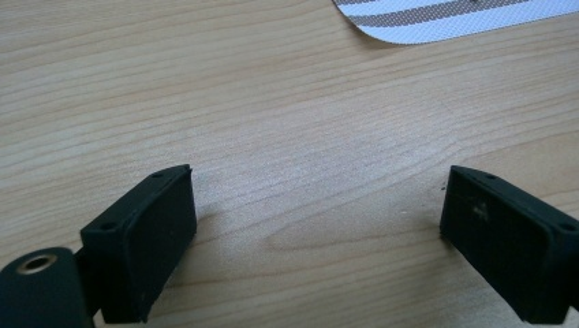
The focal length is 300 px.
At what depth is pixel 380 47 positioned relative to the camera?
142 millimetres

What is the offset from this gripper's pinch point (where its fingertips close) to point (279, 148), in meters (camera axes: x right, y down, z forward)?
(-0.014, -0.014, 0.003)

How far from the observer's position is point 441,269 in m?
0.10

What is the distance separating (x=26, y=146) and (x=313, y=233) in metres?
0.12

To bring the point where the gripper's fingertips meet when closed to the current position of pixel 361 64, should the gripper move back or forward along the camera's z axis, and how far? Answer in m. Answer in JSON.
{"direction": "forward", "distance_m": 0.023}

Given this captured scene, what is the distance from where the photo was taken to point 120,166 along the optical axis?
112 millimetres

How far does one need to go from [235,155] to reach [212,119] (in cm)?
2.0

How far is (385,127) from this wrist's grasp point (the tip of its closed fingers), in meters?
0.04

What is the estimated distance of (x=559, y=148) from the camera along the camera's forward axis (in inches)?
4.61

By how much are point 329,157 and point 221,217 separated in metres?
0.05

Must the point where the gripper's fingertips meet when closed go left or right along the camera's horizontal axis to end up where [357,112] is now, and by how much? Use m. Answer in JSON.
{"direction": "right", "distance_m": 0.018}

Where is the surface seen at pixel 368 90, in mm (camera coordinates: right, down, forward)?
(34, -32, 130)

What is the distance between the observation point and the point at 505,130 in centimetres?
12.1

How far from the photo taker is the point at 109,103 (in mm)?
126

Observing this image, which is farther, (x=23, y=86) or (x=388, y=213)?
(x=23, y=86)

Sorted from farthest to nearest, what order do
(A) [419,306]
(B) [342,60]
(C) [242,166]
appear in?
(B) [342,60] > (C) [242,166] > (A) [419,306]

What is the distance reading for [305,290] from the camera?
0.09 m

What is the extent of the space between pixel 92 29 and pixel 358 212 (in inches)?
6.11

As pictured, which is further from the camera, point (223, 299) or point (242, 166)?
point (242, 166)

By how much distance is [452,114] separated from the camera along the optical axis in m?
0.12

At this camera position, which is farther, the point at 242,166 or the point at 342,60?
the point at 342,60

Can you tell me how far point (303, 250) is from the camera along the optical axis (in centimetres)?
9.9

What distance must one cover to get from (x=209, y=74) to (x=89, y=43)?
64 millimetres

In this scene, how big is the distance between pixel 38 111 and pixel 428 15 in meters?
0.19

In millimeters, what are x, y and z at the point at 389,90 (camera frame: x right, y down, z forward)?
(44, -32, 130)

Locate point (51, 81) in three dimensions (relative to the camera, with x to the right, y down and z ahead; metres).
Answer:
(-0.107, -0.037, 0.131)

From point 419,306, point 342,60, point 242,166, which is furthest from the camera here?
point 342,60
